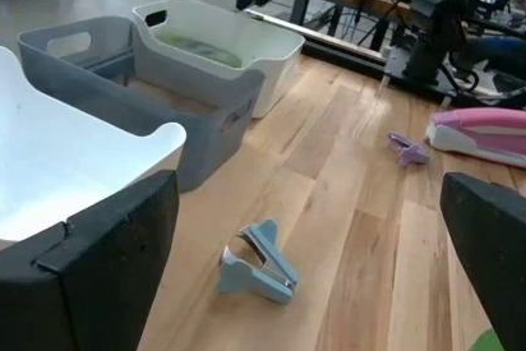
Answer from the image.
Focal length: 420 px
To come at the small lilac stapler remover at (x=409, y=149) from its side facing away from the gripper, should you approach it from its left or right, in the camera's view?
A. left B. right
B
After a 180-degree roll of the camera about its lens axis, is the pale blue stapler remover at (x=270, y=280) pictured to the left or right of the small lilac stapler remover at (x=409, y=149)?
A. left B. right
B
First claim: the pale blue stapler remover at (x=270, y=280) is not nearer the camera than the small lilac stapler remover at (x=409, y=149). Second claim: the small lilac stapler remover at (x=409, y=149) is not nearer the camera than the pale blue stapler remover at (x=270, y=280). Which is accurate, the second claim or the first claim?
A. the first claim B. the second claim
B
